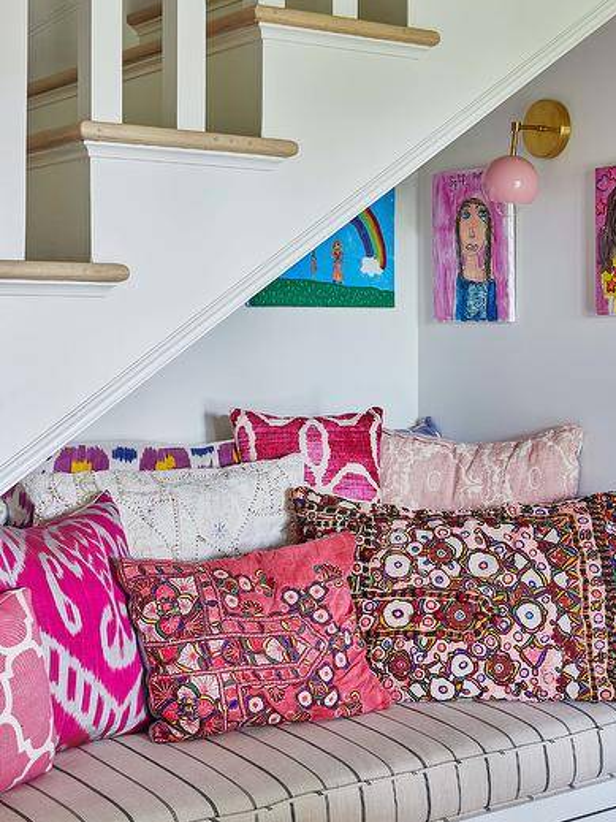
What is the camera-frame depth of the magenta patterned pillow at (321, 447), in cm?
287.9
